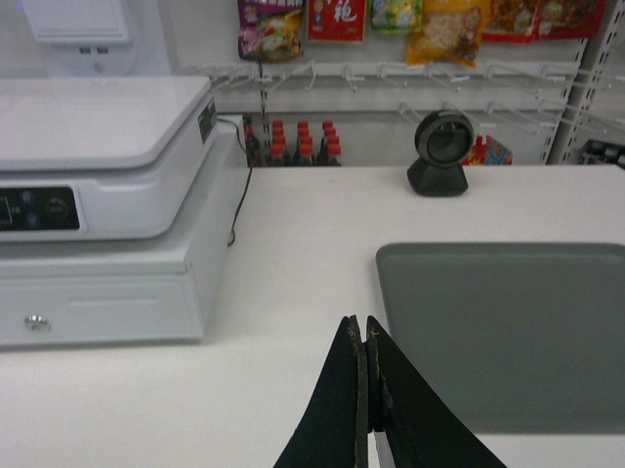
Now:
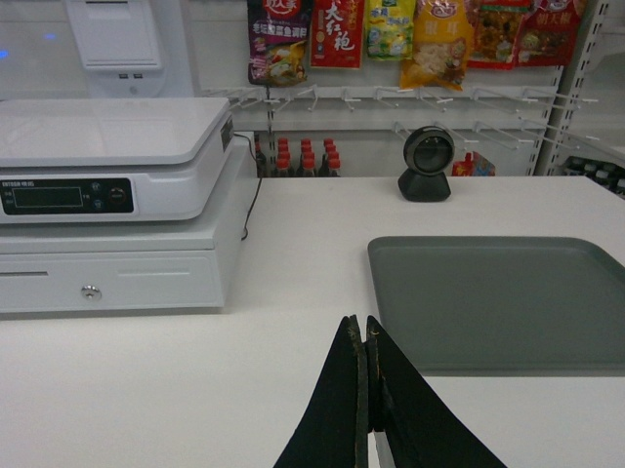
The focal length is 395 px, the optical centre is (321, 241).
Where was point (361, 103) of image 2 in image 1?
[364, 82]
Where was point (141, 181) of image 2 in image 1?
[87, 190]
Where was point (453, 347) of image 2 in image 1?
[484, 392]
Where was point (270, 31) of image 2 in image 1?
[262, 0]
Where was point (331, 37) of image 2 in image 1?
[331, 6]
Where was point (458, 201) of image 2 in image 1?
[476, 196]
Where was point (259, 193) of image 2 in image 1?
[249, 186]
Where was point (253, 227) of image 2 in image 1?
[241, 229]
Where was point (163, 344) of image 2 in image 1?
[127, 389]
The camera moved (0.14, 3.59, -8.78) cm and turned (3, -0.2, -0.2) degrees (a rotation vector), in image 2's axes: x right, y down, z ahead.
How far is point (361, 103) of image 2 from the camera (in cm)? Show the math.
Same point in image 1: (364, 82)
Lens distortion: small
Without the rotation = (364, 82) rotated by (-3, 0.2, 0.2) degrees = (365, 106)
Disparity in x = 365 − 361 = 4 px, too small to triangulate
Depth ≈ 119.1 cm
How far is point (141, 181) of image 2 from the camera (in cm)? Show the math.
Same point in image 1: (87, 190)
Lens distortion: small
Without the rotation = (87, 190) rotated by (-3, 0.2, 0.2) degrees = (90, 210)
Disparity in x = 90 − 141 = -51 px
Pixels from centre = 90 − 321 = -231 px
Depth = (focal length × move right − pixels from centre × move ahead) / disparity = (395 × 0.14 − (-231) × (-8.78)) / (-51) = (55.3 − 2028.18) / (-51) = -1972.88 / (-51) = 38.7 cm
